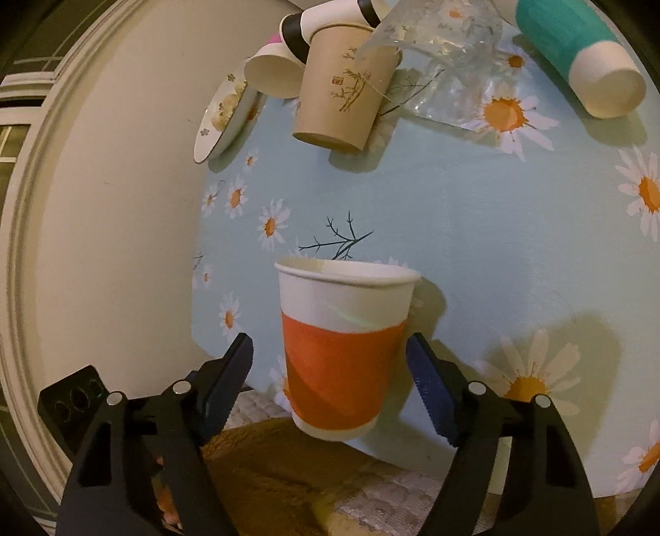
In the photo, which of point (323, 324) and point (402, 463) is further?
point (402, 463)

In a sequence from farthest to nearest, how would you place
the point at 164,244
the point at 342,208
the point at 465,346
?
the point at 164,244 > the point at 342,208 > the point at 465,346

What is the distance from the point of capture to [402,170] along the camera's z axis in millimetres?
149

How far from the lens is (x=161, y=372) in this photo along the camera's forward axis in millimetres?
581

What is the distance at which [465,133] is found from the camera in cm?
11.8

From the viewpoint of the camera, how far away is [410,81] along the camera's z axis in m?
0.14

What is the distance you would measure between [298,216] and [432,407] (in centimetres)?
18.2

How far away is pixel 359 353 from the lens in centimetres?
10.0

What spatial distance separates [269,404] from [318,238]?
1.742ft

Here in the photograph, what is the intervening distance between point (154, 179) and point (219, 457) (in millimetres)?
681

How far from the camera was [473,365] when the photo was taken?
0.368ft

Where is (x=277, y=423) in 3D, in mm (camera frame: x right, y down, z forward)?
(-80, 241, 351)

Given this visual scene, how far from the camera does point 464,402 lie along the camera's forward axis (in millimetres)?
68

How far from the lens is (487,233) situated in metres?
0.11

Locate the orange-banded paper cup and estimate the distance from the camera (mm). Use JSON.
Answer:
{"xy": [345, 351], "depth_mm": 99}

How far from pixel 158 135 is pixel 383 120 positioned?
715mm

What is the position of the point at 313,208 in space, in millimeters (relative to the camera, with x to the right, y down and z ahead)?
(-11, -54, 204)

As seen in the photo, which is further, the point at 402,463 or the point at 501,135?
the point at 402,463
